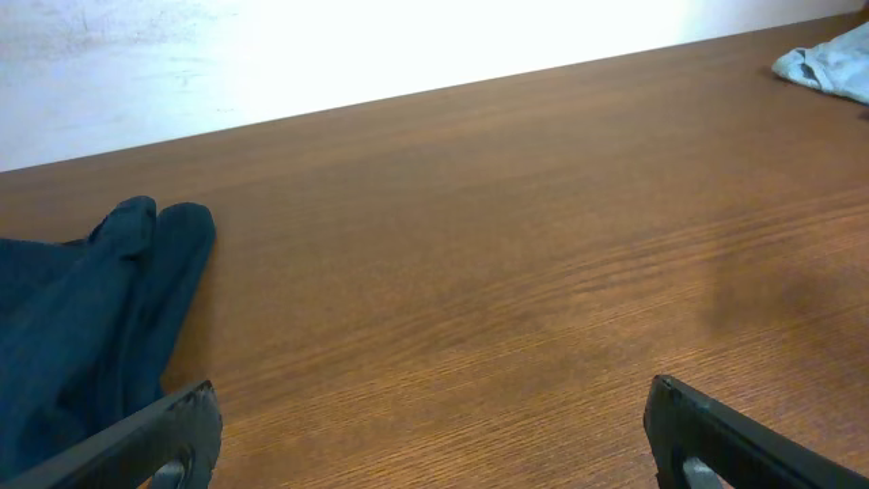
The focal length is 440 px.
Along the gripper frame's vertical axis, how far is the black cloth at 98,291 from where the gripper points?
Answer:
down: 67 mm
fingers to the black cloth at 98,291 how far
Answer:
260 mm
